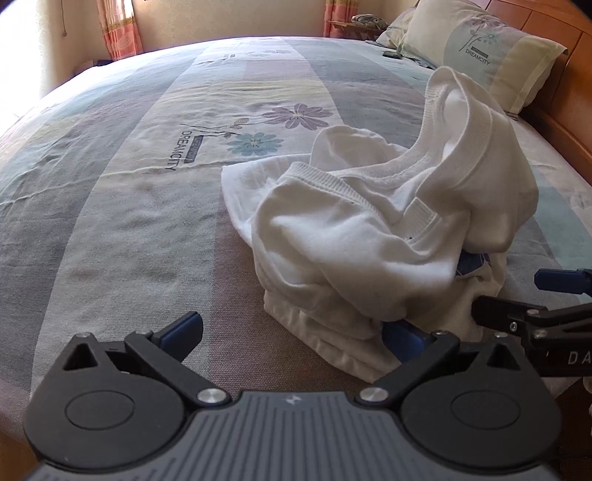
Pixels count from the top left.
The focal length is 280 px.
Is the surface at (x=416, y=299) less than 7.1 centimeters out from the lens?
No.
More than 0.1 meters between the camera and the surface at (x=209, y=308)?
Yes.
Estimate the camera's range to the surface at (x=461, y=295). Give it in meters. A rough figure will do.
0.15 meters.
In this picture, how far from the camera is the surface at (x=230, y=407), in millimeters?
55 millimeters.
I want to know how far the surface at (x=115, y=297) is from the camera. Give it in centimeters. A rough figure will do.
19 centimeters.
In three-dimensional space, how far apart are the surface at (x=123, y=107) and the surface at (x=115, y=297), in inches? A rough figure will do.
19 inches.
